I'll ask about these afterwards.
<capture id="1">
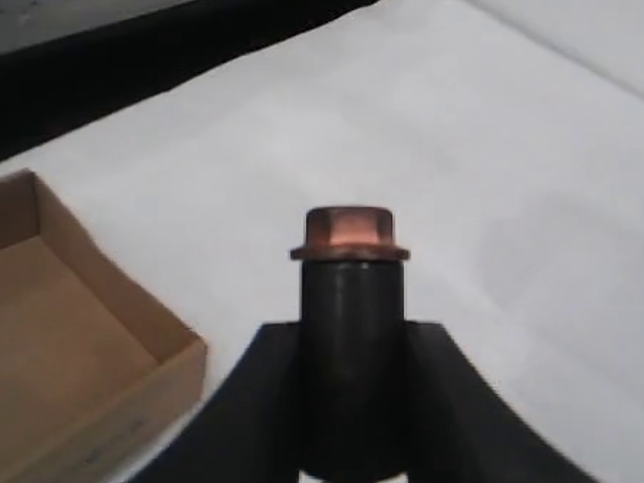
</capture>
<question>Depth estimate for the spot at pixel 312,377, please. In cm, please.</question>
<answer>About 11.2 centimeters.</answer>
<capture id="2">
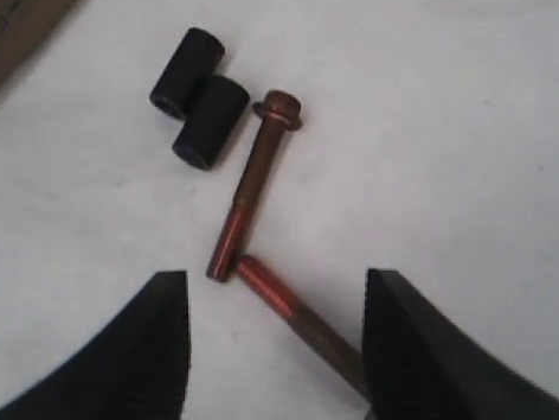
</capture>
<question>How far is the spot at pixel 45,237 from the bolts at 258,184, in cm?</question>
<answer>roughly 8.7 centimeters</answer>
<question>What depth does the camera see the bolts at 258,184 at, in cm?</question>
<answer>22.0 centimeters, roughly.</answer>
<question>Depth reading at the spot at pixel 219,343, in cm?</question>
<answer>About 21.7 centimeters from the camera.</answer>
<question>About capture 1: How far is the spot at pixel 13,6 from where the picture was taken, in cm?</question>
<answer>The depth is 48.4 centimeters.</answer>
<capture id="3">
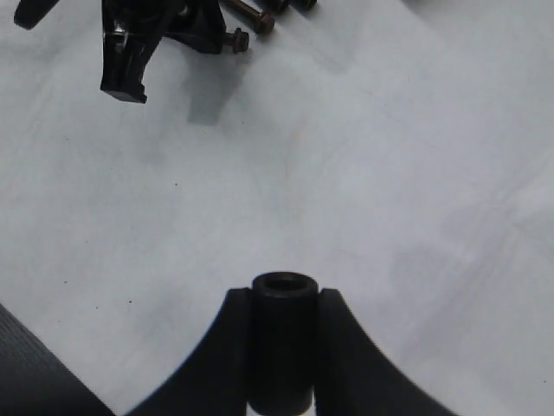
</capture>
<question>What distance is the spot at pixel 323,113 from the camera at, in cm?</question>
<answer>It's 34.1 centimeters away.</answer>
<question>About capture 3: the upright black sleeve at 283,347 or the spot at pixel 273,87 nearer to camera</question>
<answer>The upright black sleeve at 283,347 sits closer.</answer>
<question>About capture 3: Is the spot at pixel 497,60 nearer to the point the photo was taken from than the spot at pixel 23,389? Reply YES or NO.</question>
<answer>NO.</answer>
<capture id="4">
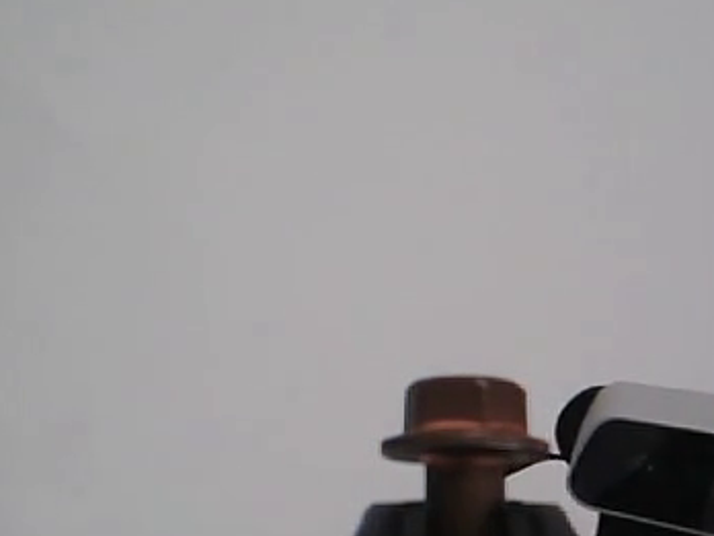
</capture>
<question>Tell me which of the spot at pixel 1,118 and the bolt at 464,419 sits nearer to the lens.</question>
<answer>The bolt at 464,419 sits closer.</answer>
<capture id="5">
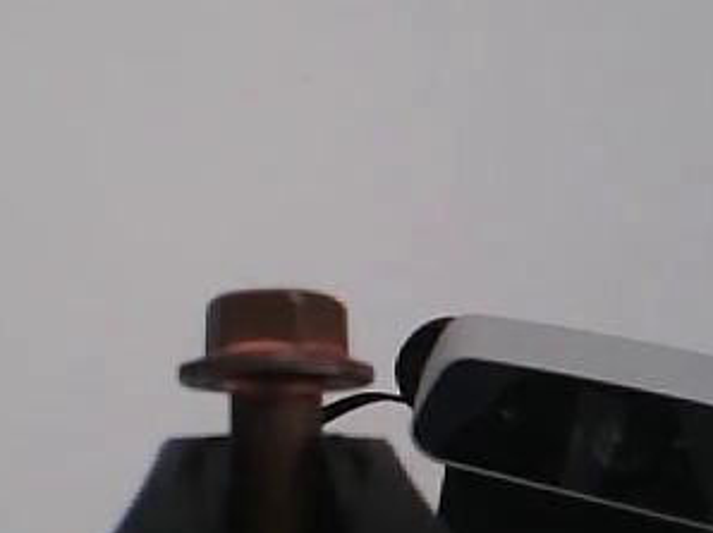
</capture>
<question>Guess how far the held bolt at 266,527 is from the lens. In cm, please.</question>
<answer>About 10.9 centimeters from the camera.</answer>
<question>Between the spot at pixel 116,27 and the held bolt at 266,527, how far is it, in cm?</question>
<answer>Approximately 64.0 centimeters.</answer>
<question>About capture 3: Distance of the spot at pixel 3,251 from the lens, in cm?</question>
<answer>That's 31.7 centimeters.</answer>
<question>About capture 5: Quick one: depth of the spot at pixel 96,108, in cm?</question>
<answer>Its depth is about 70.9 centimeters.</answer>
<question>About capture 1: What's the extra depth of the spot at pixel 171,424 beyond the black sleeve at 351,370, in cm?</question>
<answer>About 25.1 centimeters.</answer>
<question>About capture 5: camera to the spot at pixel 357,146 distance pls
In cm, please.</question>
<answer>Approximately 69.1 centimeters.</answer>
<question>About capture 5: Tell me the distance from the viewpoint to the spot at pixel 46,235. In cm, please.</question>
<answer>That's 71.0 centimeters.</answer>
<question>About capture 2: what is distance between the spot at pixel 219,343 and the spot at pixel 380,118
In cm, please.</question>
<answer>~10.8 centimeters</answer>
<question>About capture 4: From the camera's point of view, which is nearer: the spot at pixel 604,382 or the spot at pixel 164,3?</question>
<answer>The spot at pixel 604,382 is closer.</answer>
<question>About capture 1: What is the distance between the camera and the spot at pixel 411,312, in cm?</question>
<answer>Close to 44.6 centimeters.</answer>
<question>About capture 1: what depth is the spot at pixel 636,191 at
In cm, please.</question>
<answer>Looks like 58.4 centimeters.</answer>
